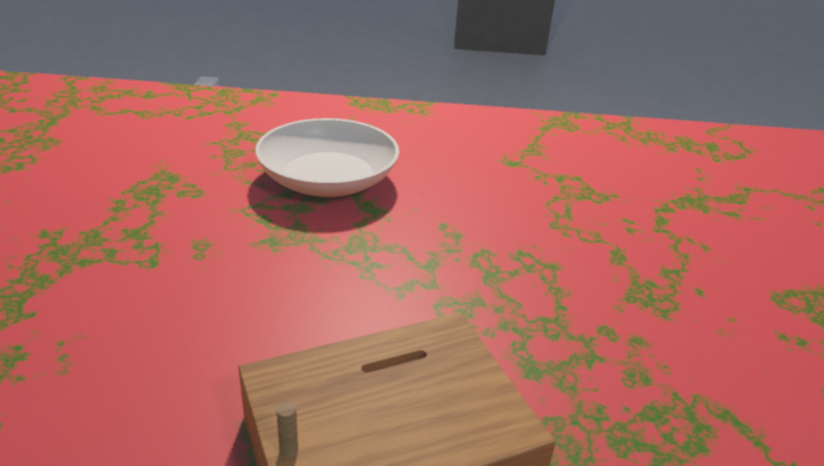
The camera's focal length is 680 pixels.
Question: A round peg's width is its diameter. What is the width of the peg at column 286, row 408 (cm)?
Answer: ~0.9 centimeters

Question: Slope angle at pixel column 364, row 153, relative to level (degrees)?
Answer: ~37 deg

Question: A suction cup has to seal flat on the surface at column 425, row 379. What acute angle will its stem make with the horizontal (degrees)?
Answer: ~90 deg

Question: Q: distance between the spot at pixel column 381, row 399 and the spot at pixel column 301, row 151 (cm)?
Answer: ~33.0 centimeters

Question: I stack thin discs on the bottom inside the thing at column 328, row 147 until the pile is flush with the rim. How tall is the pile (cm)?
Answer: ~2.4 centimeters

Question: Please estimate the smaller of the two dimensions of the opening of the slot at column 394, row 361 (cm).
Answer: ~0.6 centimeters

